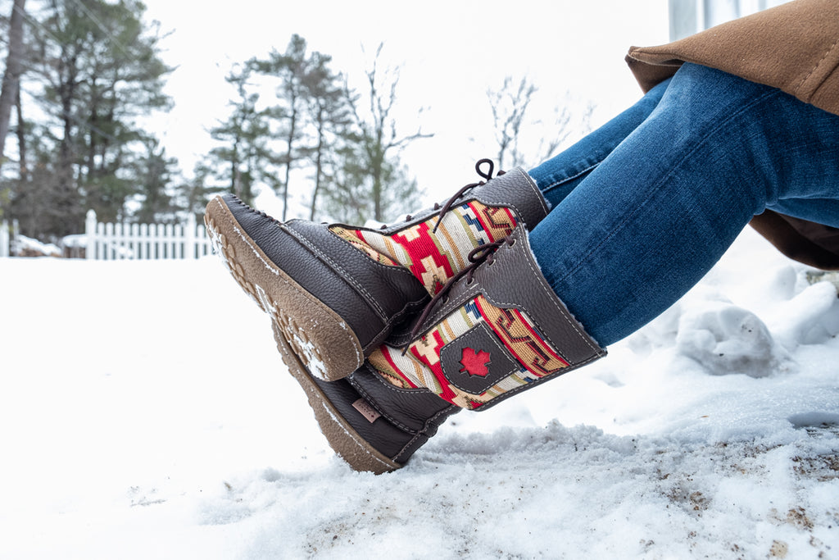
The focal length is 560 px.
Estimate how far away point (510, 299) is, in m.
0.510
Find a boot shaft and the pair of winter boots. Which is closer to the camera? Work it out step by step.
Boot shaft: pixel (491, 334), depth ≈ 53.4 cm
Pair of winter boots: pixel (406, 311), depth ≈ 64.7 cm
Depths: 53.4 < 64.7
Closer to the camera: boot shaft
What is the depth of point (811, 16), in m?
0.465
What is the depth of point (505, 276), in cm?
51.7
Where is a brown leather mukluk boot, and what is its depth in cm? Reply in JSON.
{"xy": [360, 266], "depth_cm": 63.6}
